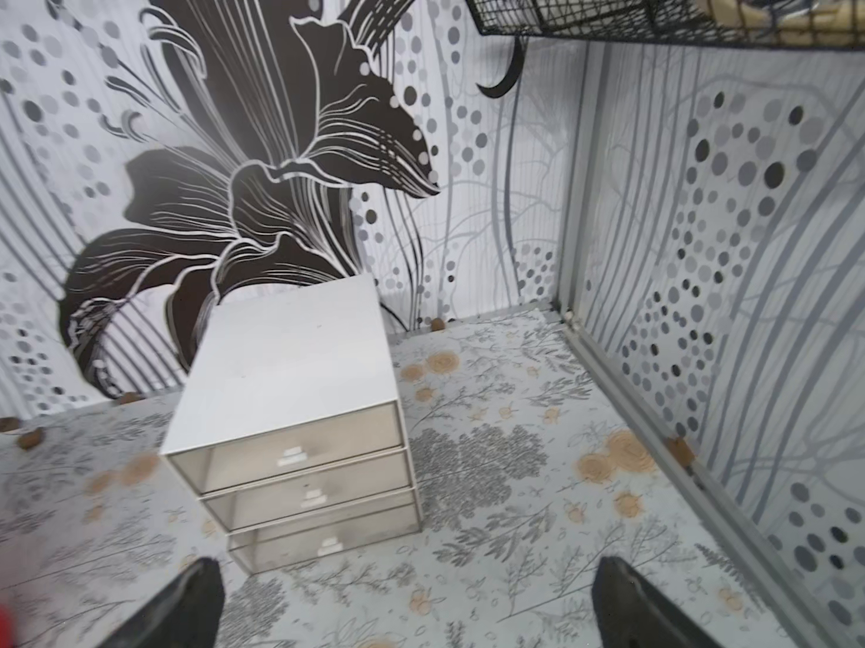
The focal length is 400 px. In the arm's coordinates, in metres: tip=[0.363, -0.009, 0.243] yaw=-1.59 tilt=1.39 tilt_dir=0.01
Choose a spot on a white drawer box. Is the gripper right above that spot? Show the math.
White drawer box: at (288, 392)
Spot straight below the gripper: below the image
Error right in the image ≈ -0.098 m
Error up in the image ≈ 0.158 m
Image right, in the arm's axes = (cos(yaw), sin(yaw)) = (cos(-1.59), sin(-1.59)) = (-0.019, -1.000)
Image up, in the arm's axes = (-sin(yaw), cos(yaw)) = (1.000, -0.019)
Move = error right * image right + error up * image up = -0.098 * (-0.019, -1.000) + 0.158 * (1.000, -0.019) = (0.160, 0.095) m
Target = tip + move = (0.363, -0.009) + (0.160, 0.095) = (0.523, 0.086) m
Length of the move = sqrt(0.160^2 + 0.095^2) = 0.186 m
Lined up (within 0.02 m)? 0.186 >= 0.02, so no
